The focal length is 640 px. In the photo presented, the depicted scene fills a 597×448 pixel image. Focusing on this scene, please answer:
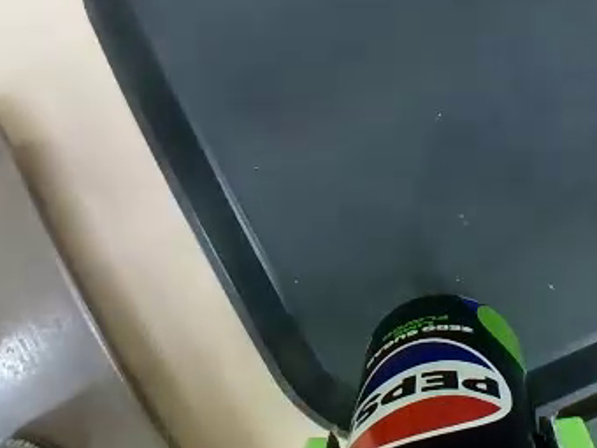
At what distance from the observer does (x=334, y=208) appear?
0.754ft

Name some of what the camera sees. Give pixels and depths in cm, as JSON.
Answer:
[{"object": "upright drink can", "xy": [434, 431], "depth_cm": 12.8}]

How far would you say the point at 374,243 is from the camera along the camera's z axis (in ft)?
0.75

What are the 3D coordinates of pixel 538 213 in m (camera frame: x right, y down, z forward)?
(0.085, -0.005, 0.217)

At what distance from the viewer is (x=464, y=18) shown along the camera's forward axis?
208 millimetres

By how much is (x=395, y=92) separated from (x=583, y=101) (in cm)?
6.7

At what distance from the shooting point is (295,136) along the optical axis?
22.7 centimetres

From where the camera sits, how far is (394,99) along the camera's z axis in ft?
0.72

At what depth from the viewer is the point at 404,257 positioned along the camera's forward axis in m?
0.23

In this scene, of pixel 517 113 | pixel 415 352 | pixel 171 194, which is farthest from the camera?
pixel 171 194

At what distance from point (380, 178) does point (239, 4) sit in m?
0.08

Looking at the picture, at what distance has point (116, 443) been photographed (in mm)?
268

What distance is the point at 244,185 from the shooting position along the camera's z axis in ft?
0.77

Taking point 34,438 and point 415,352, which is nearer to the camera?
point 415,352

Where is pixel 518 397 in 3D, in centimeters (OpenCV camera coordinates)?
(5.2, 4.2, 14.3)

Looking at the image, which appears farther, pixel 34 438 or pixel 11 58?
pixel 34 438

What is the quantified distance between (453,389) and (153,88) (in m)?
0.15

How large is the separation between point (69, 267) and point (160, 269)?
4.2cm
